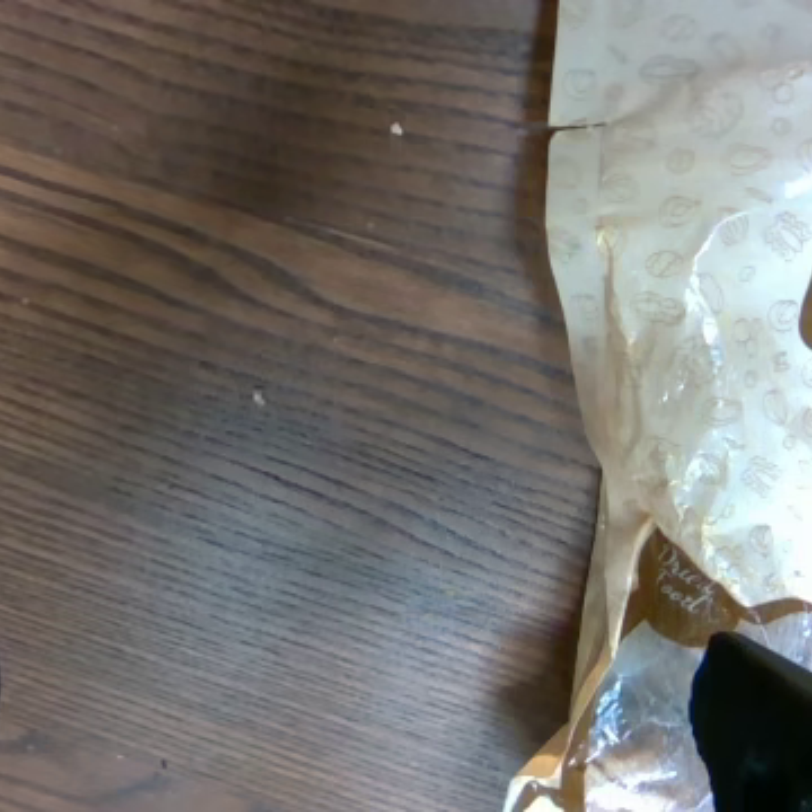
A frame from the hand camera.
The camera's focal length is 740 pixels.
What's the horizontal offset of the snack bag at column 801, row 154 from the tool tip in this view?
A. 7.1 centimeters to the left
B. 7.1 centimeters to the right
Answer:
B
how far ahead of the gripper tips is the snack bag along its axis
A. 4.5 centimeters
B. 8.7 centimeters
Answer:
A
Which way, up or down in its own camera frame, should the end effector shift to point directly at the snack bag?
A. up
B. down
Answer:
A
